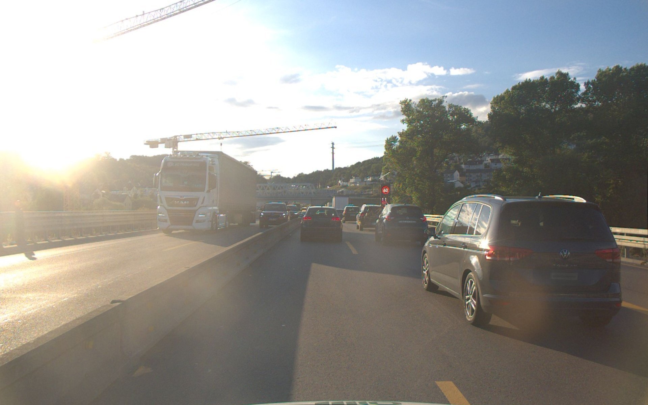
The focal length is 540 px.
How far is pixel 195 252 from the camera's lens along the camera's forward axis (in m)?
16.5

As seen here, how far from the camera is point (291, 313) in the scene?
300 inches

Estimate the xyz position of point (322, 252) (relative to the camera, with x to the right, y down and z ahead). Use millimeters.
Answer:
(-216, 1588, 17049)

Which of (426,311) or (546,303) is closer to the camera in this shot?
(546,303)

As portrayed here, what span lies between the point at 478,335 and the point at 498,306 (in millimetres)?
448

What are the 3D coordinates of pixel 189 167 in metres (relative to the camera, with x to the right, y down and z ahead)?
(-6.82, -1.49, 26.57)

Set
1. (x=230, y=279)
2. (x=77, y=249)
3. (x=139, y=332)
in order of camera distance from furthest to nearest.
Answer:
(x=77, y=249), (x=230, y=279), (x=139, y=332)

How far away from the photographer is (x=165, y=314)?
6.05m

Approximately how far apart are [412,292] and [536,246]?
3.83m

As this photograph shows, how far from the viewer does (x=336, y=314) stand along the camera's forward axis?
7466 millimetres

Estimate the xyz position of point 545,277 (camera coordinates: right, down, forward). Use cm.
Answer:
(232, 80, 585)

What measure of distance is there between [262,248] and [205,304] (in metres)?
8.04

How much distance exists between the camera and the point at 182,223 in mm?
26793

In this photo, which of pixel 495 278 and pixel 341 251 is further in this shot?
pixel 341 251

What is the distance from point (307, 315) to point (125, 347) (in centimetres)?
303

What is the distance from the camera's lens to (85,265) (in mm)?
12902

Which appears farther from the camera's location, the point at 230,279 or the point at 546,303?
the point at 230,279

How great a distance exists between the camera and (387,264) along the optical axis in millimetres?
13900

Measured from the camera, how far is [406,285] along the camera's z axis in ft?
33.4

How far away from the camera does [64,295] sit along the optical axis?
8900 mm

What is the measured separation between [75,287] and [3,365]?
699 cm

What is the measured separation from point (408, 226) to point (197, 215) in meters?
11.4

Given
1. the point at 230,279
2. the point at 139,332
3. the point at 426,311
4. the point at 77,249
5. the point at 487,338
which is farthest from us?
the point at 77,249
